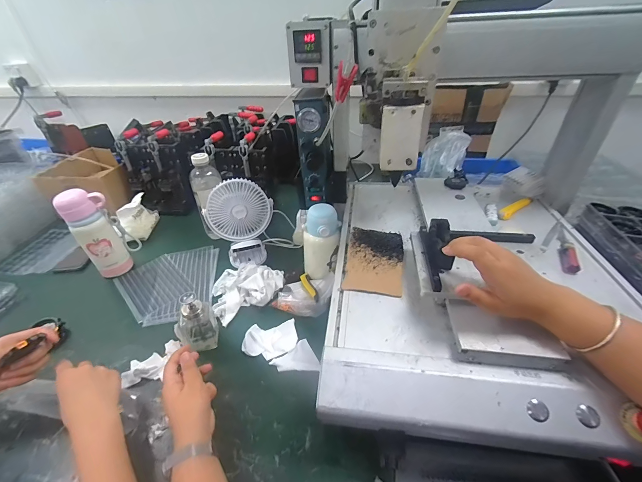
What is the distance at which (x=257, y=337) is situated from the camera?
55.5 cm

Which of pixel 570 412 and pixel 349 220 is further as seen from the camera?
pixel 349 220

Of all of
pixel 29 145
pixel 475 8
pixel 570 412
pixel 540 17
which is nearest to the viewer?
pixel 570 412

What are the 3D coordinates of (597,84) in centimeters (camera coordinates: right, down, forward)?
(46.0, -26.1, 48.4)

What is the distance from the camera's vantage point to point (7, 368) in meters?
0.417

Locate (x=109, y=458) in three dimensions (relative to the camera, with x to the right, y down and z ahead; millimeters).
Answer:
(-261, 269, 360)

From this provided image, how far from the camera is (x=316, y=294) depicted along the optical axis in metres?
0.612

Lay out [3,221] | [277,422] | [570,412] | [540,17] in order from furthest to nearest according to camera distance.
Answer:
[3,221] → [540,17] → [277,422] → [570,412]

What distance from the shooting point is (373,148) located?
1.728 ft

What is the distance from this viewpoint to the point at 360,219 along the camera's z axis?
0.630 meters

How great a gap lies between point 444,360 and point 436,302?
96 millimetres

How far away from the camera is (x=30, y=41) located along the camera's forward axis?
1136 millimetres

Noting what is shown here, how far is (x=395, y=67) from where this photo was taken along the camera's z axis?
0.442 meters

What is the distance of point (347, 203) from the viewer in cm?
69.5

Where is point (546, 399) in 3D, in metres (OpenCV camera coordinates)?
(0.254, 0.179, 0.328)

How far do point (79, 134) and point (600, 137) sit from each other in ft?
4.900

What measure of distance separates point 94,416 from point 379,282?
43.2 centimetres

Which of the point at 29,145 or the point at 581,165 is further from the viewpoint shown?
the point at 29,145

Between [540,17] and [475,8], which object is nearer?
[540,17]

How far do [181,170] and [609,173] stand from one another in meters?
1.293

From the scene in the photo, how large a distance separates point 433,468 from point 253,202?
1.945 ft

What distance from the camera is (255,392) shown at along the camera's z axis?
482mm

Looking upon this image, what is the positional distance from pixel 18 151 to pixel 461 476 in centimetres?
161.6
